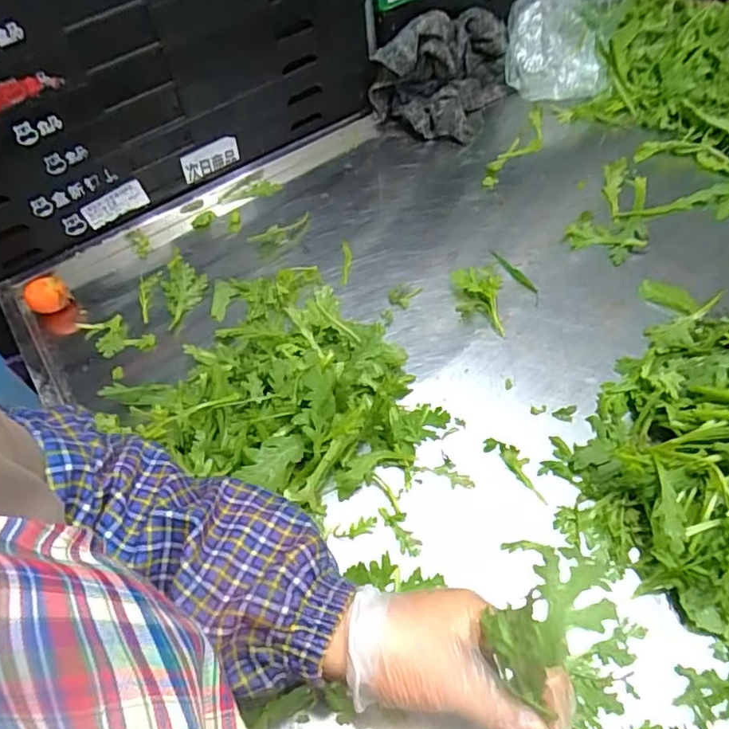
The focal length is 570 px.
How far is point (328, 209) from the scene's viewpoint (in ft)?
2.393

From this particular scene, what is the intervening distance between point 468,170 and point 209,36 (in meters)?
0.333

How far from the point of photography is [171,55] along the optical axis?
62.4cm

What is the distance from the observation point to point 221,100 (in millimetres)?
677

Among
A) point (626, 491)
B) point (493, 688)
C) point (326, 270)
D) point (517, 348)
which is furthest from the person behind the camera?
point (326, 270)

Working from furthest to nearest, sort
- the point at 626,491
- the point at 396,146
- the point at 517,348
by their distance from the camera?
the point at 396,146, the point at 517,348, the point at 626,491

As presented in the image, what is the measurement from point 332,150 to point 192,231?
0.224 metres

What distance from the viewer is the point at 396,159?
0.769m

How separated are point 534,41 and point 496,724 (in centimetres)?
81.0

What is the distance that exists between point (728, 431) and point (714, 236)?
0.298 m

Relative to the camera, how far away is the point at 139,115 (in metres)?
0.637

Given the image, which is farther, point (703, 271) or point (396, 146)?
point (396, 146)

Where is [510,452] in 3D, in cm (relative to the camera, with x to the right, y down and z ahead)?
(13.0, 8.0, 50.0)

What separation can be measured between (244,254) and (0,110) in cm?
27.1

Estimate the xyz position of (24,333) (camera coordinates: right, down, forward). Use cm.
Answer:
(-39.5, -3.5, 65.7)

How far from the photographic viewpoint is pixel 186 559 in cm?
29.5

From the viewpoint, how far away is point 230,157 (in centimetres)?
73.3

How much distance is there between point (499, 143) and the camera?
760 millimetres

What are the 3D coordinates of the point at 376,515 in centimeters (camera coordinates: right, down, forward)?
(1.0, 13.1, 47.8)

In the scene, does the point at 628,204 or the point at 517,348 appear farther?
the point at 628,204

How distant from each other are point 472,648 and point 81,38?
0.631 m

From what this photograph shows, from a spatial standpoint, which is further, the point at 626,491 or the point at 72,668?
the point at 626,491

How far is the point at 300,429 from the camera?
477 mm
